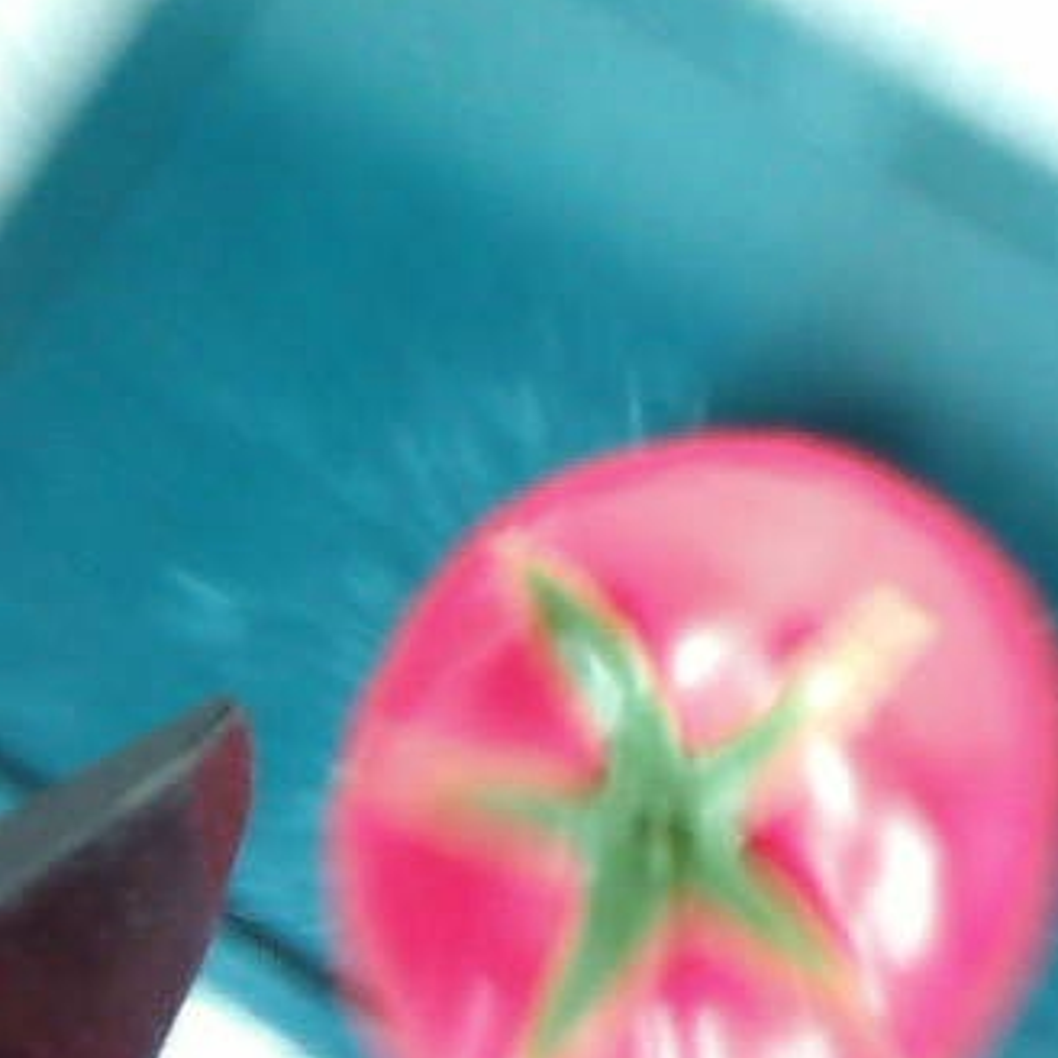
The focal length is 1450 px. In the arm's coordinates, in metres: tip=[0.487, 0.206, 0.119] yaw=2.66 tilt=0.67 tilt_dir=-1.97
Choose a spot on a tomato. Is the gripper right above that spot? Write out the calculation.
Tomato: pixel (701, 798)
Going straight down, the gripper lands at: (764, 751)
Offset right in the picture ≈ -0.007 m
Offset up in the picture ≈ -0.005 m
Picture right, in the arm's axes = (cos(yaw), sin(yaw)) = (cos(2.66), sin(2.66)) = (-0.886, 0.463)
Picture up, in the arm's axes = (-sin(yaw), cos(yaw)) = (-0.463, -0.886)
Move = offset right × picture right + offset up × picture up = -0.007 × (-0.886, 0.463) + (-0.005) × (-0.463, -0.886) = (0.009, 0.001) m
New position = tip + move = (0.487, 0.206) + (0.009, 0.001) = (0.496, 0.207) m
Length of the move = √(0.009² + 0.001²) = 0.009 m
Lined up (within 0.02 m)? 0.009 < 0.02, so yes
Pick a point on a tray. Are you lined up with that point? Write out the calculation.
Tray: pixel (172, 430)
Going straight down, the gripper lands at: (764, 751)
Offset right in the picture ≈ -0.086 m
Offset up in the picture ≈ 0.045 m
Picture right, in the arm's axes = (cos(yaw), sin(yaw)) = (cos(2.66), sin(2.66)) = (-0.886, 0.463)
Picture up, in the arm's axes = (-sin(yaw), cos(yaw)) = (-0.463, -0.886)
Move = offset right × picture right + offset up × picture up = -0.086 × (-0.886, 0.463) + 0.045 × (-0.463, -0.886) = (0.055, -0.080) m
New position = tip + move = (0.487, 0.206) + (0.055, -0.080) = (0.542, 0.126) m
Length of the move = √(0.055² + (-0.080)²) = 0.097 m
Lined up (within 0.02 m)? 0.097 ≥ 0.02, so no
